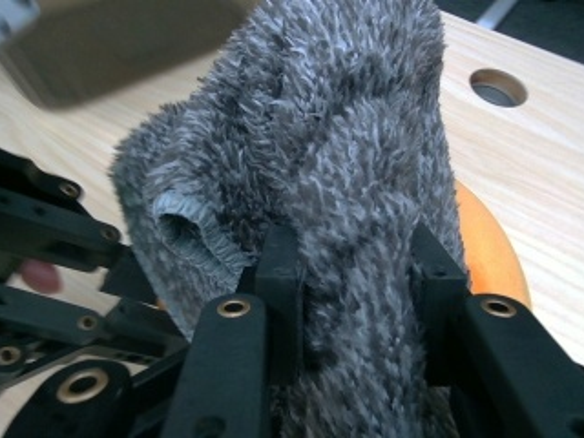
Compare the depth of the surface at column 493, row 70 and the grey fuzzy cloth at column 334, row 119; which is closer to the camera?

The grey fuzzy cloth at column 334, row 119.

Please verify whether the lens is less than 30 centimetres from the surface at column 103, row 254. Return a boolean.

True

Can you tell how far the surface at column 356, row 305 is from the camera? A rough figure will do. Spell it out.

Seven centimetres.

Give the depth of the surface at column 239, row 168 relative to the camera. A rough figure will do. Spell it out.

Nine centimetres.

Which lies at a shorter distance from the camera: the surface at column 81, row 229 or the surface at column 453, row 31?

The surface at column 81, row 229.

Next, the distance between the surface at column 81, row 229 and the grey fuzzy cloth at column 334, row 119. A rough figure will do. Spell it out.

Eleven centimetres.

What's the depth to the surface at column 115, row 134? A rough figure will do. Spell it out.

Twenty-eight centimetres.

